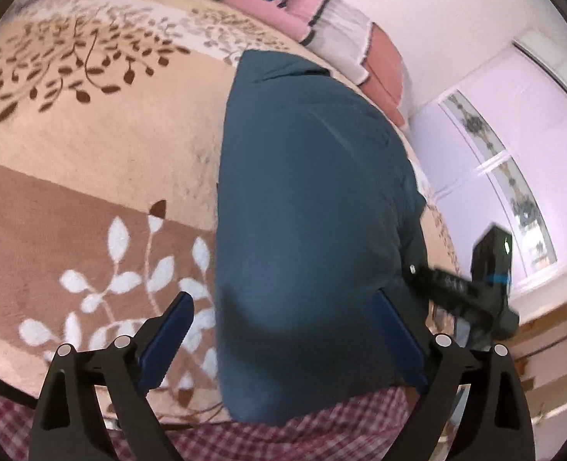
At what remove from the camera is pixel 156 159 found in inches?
7.51

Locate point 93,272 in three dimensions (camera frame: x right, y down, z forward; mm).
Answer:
(-137, 30, 127)

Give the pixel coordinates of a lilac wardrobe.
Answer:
(518, 157)

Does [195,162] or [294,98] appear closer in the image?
[294,98]

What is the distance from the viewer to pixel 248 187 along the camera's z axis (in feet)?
0.483

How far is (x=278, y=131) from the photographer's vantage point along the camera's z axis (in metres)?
0.155

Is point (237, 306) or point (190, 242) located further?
point (190, 242)

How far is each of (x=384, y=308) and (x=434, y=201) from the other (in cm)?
101.1

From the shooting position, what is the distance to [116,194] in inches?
6.14

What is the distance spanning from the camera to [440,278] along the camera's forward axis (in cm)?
18.4

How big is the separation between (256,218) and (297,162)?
45 mm

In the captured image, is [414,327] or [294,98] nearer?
[414,327]

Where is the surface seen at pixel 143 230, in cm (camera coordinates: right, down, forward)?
(-11.1, 0.0, 16.3)

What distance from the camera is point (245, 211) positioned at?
0.144 metres

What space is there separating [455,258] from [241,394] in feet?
3.237

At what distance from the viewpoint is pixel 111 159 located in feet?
0.527

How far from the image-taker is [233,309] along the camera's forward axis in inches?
5.07

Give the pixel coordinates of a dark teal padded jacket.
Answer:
[309,223]
